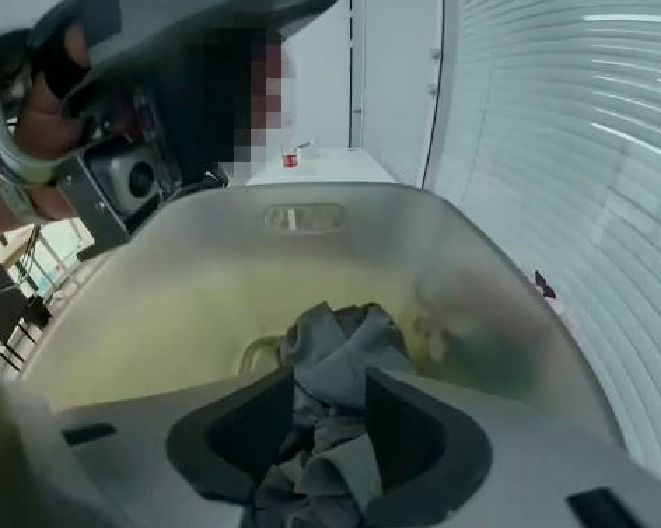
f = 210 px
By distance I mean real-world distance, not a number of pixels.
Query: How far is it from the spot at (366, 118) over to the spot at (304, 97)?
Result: approx. 1.21 m
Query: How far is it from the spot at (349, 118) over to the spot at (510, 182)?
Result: approx. 2.32 m
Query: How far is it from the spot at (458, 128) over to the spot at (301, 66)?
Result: approx. 2.24 m
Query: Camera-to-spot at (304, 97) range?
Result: approx. 1.92 m
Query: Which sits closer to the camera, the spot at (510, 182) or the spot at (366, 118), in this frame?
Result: the spot at (510, 182)
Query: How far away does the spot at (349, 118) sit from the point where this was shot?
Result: approx. 2.07 m
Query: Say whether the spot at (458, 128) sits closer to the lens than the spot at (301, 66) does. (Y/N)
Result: Y
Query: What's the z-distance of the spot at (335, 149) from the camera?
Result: approx. 1.30 m
